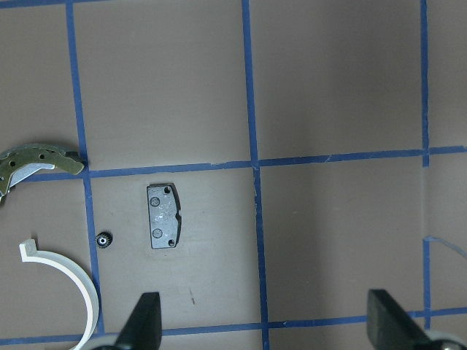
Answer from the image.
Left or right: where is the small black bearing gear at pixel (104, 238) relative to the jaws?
left
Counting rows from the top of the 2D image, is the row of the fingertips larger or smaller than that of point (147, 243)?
larger
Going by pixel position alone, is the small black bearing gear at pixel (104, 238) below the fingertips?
no
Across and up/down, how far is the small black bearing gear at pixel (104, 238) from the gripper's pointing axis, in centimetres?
20.0 to the left and 6.7 down
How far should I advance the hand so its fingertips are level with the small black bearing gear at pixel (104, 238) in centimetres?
31.3
